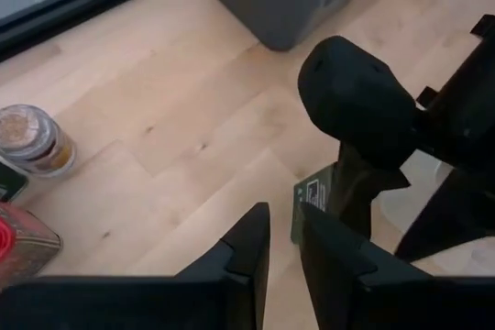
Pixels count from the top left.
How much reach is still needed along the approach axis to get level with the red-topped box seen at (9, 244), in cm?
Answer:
The red-topped box seen at (9, 244) is 3.7 cm ahead.
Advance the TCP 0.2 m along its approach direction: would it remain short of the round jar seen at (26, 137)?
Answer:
No.
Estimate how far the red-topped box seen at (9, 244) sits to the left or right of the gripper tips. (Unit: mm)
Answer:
My estimate is 141 mm left.
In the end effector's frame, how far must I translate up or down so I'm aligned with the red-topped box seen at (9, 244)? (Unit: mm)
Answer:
The up/down offset of the red-topped box seen at (9, 244) from the tool axis, in the tool frame, is 37 mm down.
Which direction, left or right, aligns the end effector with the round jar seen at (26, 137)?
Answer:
Going by the photo, left.
